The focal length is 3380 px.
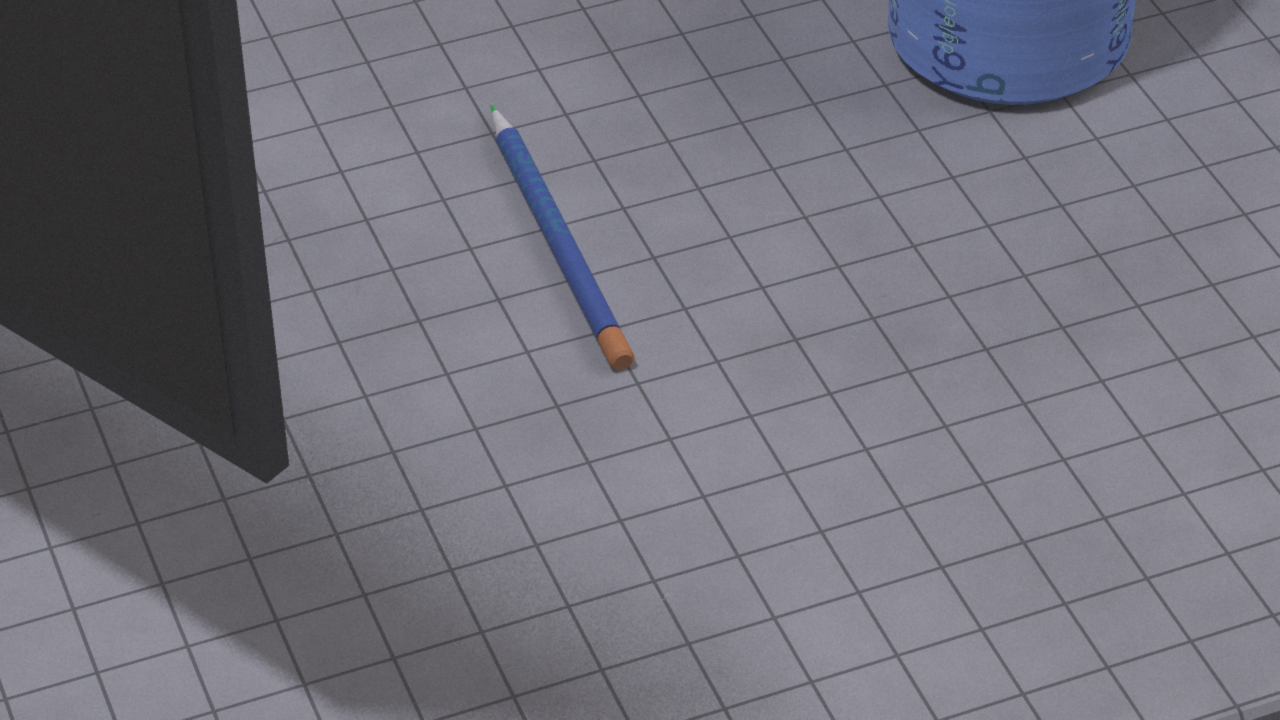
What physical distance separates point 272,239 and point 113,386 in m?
0.172

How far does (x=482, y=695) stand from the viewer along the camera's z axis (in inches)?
34.15

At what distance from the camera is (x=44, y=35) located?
76.4 cm

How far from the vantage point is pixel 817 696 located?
0.866 m

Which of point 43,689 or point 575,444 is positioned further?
point 575,444

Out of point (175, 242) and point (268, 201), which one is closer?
point (175, 242)

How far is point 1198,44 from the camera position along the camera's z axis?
106.5cm

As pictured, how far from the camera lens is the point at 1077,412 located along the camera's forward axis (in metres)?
0.942

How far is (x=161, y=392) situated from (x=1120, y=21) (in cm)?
35.7

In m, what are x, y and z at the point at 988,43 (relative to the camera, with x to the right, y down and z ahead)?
(0.105, -0.096, 1.022)

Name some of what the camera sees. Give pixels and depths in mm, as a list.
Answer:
- pen (563, 245): 986 mm

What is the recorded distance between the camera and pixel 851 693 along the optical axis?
0.866m

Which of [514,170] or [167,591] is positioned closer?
[167,591]

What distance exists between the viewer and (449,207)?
101.0 centimetres

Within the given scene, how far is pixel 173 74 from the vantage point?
0.738m

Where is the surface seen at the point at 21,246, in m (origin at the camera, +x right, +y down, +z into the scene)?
(-0.151, -0.028, 0.825)

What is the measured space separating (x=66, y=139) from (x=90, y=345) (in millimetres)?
67

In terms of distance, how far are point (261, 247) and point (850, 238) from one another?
27.3cm
